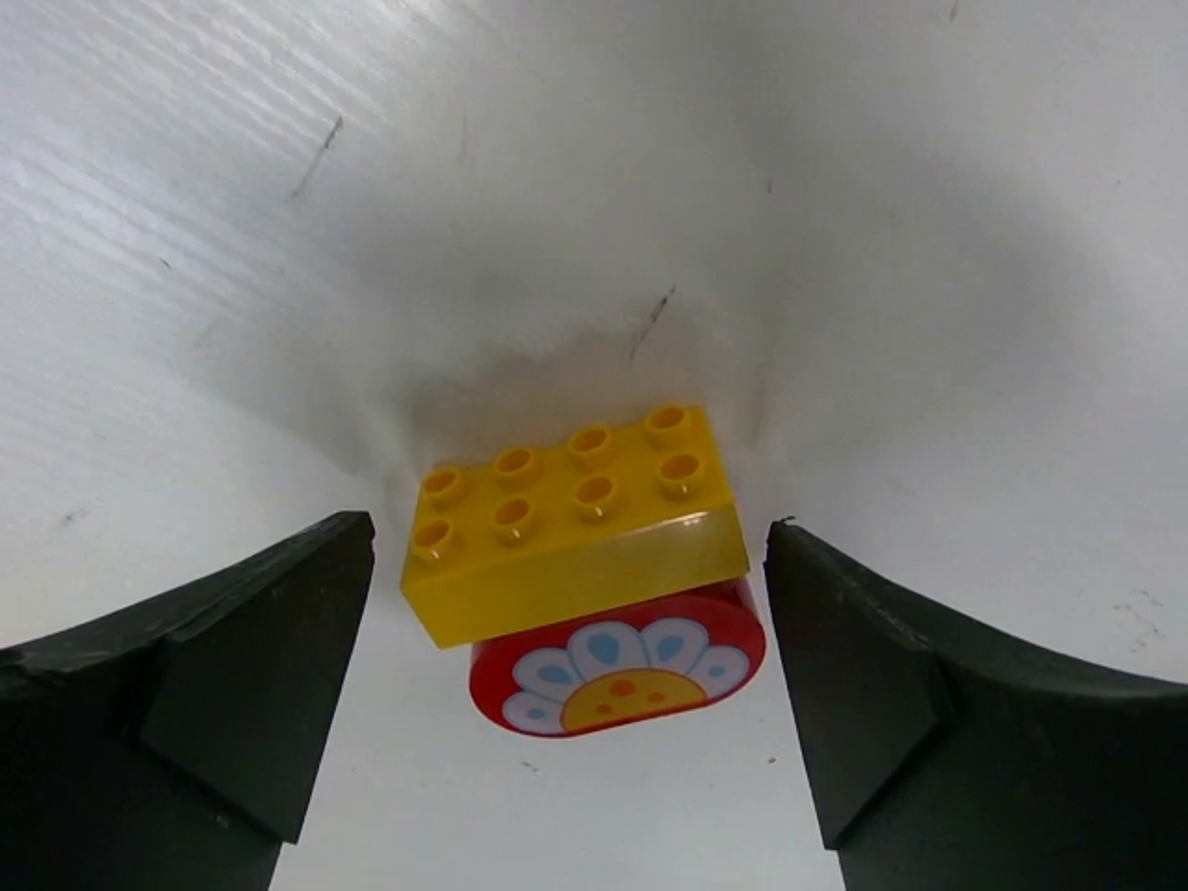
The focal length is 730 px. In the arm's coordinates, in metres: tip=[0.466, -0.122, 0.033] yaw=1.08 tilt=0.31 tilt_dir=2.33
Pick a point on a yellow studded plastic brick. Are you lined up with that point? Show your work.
Yellow studded plastic brick: pixel (613, 518)
Where the gripper would land: (564, 533)
Gap right in the picture ≈ 0.009 m
Gap up in the picture ≈ 0.014 m
Picture right, in the arm's axes = (cos(yaw), sin(yaw)) = (cos(1.08), sin(1.08)) = (0.471, 0.882)
Picture up, in the arm's axes = (-sin(yaw), cos(yaw)) = (-0.882, 0.471)
Move = gap right × picture right + gap up × picture up = 0.009 × (0.471, 0.882) + 0.014 × (-0.882, 0.471) = (-0.008, 0.015) m
New position = tip + move = (0.466, -0.122) + (-0.008, 0.015) = (0.458, -0.107) m
Length of the move = √((-0.008)² + 0.015²) = 0.017 m
Lined up (within 0.02 m)? 0.017 < 0.02, so yes
